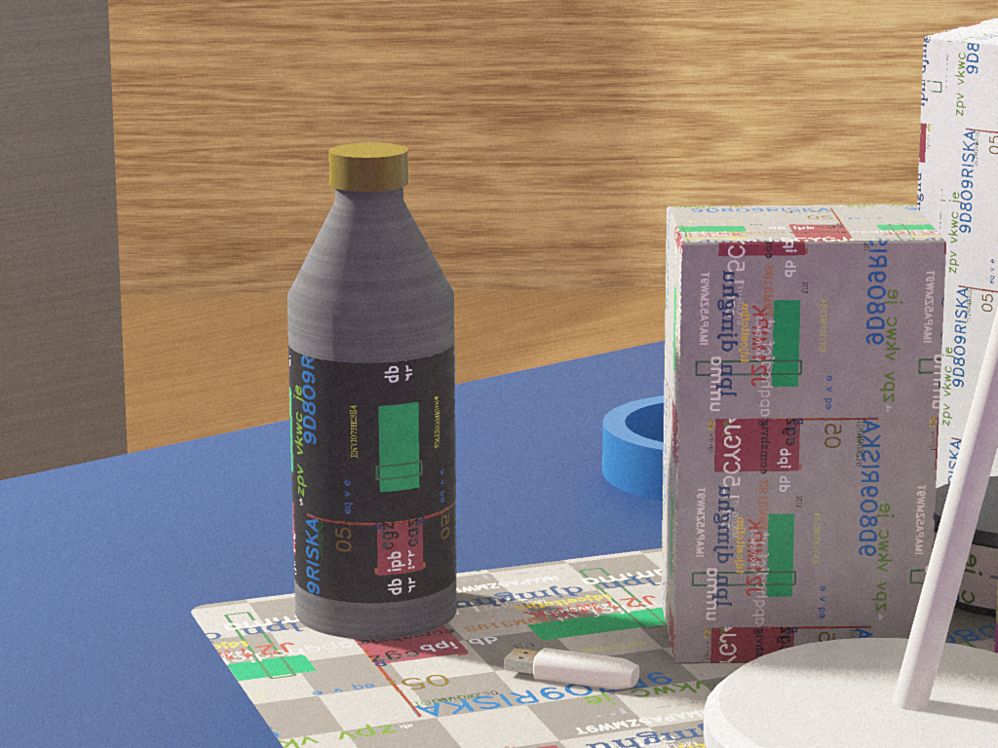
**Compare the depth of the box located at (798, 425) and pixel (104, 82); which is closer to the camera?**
box located at (798, 425)

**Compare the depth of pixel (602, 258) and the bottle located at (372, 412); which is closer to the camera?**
bottle located at (372, 412)

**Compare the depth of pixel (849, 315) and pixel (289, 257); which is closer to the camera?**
pixel (849, 315)

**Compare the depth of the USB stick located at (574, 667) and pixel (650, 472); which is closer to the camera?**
USB stick located at (574, 667)

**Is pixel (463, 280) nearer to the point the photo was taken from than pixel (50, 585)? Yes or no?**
no

